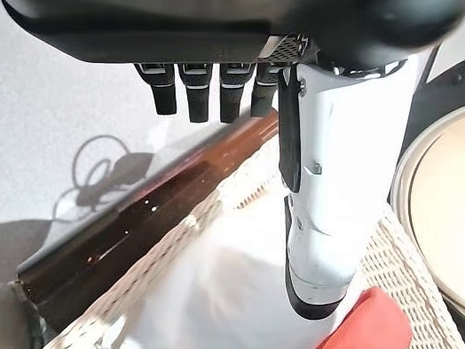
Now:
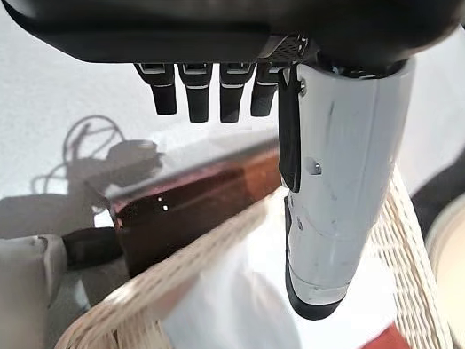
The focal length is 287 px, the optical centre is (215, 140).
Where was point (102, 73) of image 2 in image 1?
[31, 111]
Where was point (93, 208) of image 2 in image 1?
hidden
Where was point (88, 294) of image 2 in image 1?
hidden
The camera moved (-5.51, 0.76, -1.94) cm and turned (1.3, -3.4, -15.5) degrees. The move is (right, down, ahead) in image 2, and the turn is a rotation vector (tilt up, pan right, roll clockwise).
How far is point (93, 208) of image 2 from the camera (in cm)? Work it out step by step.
Same point in image 1: hidden, so can't triangulate
Depth by eye: about 50.9 cm
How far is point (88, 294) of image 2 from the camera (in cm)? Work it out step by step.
Same point in image 1: hidden, so can't triangulate
Depth by eye: about 48.9 cm
